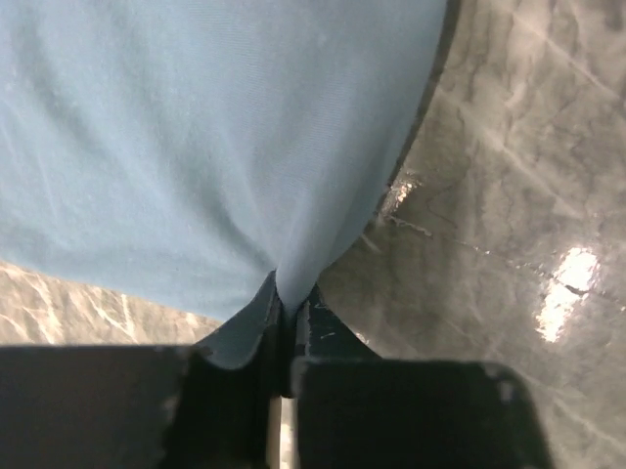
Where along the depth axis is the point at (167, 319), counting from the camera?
Maybe 19.1 centimeters.
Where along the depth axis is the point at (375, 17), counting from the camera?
Maybe 11.9 centimeters.
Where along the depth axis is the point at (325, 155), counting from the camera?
Maybe 13.5 centimeters.
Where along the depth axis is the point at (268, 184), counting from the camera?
Maybe 14.7 centimeters.
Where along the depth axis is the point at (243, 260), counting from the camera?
Maybe 16.1 centimeters.
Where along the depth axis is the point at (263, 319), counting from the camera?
Maybe 9.6 centimeters.
